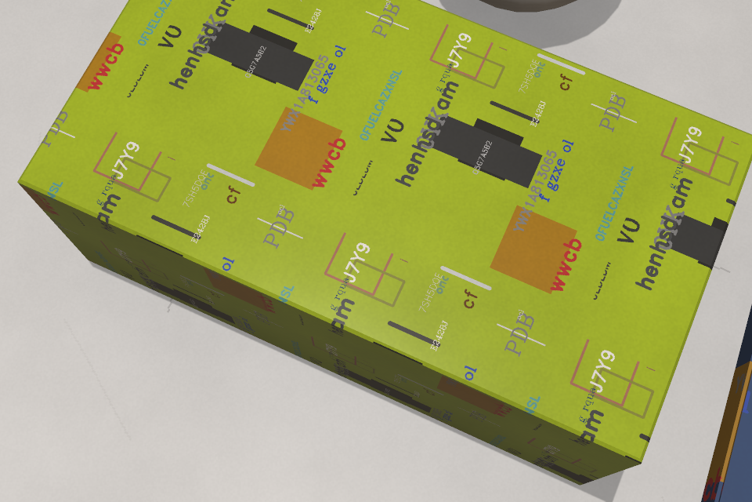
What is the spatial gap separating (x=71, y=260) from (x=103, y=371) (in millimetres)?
36

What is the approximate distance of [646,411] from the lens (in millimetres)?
219

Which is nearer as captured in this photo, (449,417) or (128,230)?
(128,230)

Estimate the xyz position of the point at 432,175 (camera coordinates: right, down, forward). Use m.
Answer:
(0.014, -0.018, 0.235)

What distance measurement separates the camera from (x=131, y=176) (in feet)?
0.77

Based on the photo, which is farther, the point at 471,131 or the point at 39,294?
the point at 39,294

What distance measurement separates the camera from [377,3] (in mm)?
249

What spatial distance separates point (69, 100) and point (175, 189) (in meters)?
0.04

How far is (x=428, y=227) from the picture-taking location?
23.1 cm

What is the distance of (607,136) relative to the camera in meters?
0.24

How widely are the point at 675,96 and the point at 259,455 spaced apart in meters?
0.17

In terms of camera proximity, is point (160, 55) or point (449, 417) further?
point (449, 417)

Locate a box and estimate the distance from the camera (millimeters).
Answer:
(405, 209), 232 millimeters

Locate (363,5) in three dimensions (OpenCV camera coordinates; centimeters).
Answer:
(-0.3, -6.3, 24.9)

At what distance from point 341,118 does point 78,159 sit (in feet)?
0.21

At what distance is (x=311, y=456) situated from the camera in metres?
0.28

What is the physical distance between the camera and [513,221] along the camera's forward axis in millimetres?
232

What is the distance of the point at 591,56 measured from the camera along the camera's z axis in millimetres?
319
